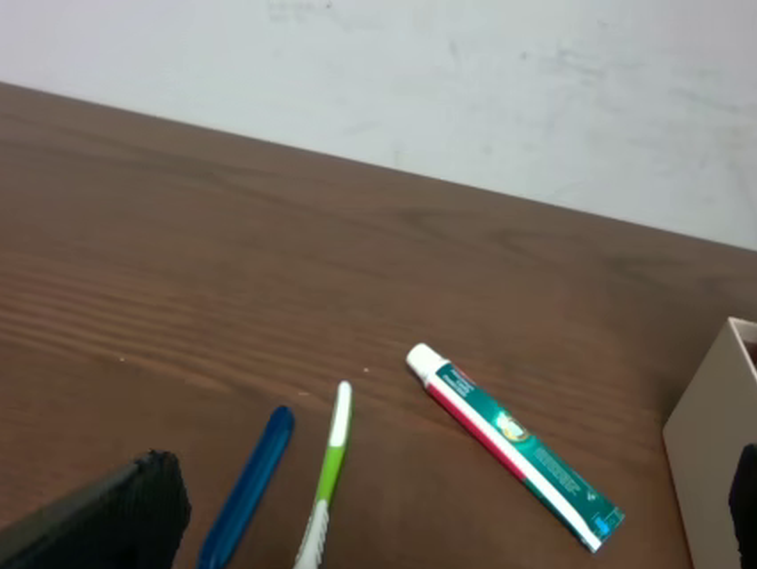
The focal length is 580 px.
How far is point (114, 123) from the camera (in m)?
0.57
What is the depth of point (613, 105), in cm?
55.8
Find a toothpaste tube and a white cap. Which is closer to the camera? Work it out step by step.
Toothpaste tube: at (580, 505), depth ≈ 28.6 cm
White cap: at (423, 360), depth ≈ 34.2 cm
Depths: 28.6 < 34.2
Closer to the camera: toothpaste tube
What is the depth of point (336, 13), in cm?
53.4
